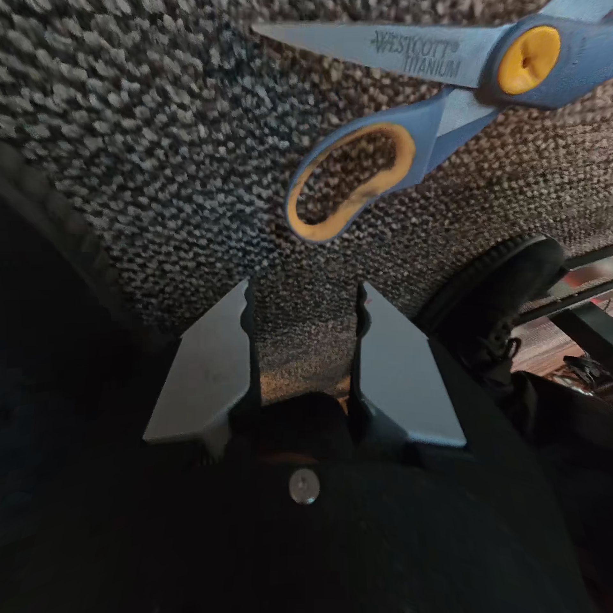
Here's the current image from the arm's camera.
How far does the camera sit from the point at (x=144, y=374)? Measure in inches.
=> 3.1 inches.
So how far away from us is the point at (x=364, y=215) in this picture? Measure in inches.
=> 7.3 inches.
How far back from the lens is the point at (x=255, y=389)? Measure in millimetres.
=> 77 millimetres.
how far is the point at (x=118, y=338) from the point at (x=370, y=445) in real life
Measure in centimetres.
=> 12.2 centimetres.
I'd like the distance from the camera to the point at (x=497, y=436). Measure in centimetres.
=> 6.2 centimetres.
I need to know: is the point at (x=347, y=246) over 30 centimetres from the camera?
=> No.
